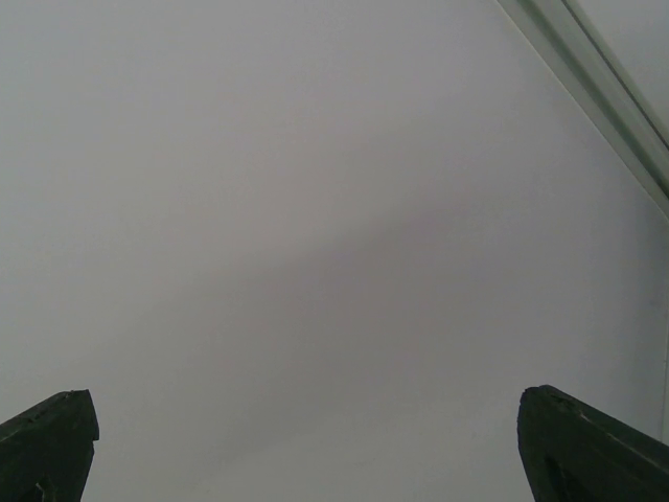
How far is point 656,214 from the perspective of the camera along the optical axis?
44.2cm

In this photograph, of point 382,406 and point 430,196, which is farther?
point 430,196

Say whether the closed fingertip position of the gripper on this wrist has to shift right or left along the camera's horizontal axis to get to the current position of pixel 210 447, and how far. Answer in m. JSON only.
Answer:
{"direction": "left", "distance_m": 0.041}

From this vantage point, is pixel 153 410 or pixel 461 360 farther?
pixel 461 360

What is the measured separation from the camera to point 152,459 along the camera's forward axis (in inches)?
6.19

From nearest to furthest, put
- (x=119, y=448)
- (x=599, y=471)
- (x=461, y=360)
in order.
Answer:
1. (x=599, y=471)
2. (x=119, y=448)
3. (x=461, y=360)

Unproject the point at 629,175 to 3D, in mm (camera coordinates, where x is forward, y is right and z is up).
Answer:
(420, 260, 67)

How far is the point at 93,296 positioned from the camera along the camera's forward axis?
15.3cm

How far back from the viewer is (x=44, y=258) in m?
0.15

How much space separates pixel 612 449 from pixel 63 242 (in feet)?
0.53

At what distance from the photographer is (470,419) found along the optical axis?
0.846 feet

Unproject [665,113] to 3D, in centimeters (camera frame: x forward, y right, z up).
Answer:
(41.4, 28.5, 11.9)

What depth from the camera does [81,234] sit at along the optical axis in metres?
0.15

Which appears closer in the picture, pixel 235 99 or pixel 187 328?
pixel 187 328

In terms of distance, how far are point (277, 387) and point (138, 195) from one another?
9.7cm

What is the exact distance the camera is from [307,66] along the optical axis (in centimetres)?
22.4

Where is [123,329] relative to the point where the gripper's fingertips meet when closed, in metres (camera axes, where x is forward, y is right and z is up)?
(0.063, -0.070, 0.006)

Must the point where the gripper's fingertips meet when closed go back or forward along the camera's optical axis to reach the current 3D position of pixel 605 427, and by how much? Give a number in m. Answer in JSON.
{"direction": "back", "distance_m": 0.021}

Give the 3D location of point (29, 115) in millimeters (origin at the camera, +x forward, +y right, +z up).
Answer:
(149, -107, 48)

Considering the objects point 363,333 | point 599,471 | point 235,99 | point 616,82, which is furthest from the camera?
point 616,82

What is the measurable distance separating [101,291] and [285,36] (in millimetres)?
148

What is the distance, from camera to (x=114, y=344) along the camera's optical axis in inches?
6.11

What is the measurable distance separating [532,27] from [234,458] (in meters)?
0.36

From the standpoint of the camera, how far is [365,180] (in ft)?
0.78

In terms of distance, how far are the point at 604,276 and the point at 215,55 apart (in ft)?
1.08

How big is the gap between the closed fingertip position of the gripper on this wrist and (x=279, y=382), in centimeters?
10.1

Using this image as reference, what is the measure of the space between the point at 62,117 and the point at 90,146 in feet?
0.04
